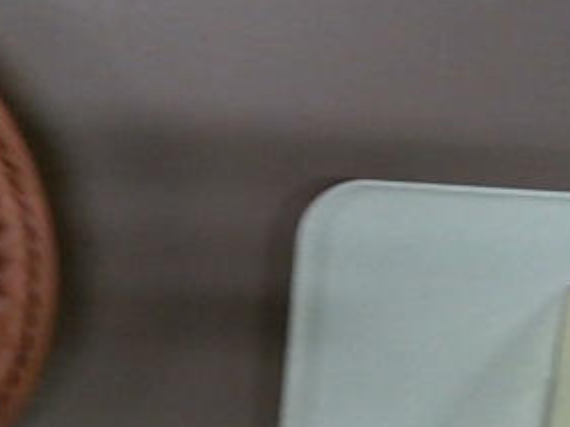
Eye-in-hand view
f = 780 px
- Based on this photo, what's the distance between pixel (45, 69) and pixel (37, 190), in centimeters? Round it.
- Around 8 centimeters
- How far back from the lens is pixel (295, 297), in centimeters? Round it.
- Around 43 centimeters
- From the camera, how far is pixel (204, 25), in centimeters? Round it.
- Around 39 centimeters
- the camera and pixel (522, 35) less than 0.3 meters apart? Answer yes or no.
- No
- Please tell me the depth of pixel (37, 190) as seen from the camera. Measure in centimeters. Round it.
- Around 35 centimeters
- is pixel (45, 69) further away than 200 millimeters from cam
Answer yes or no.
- Yes
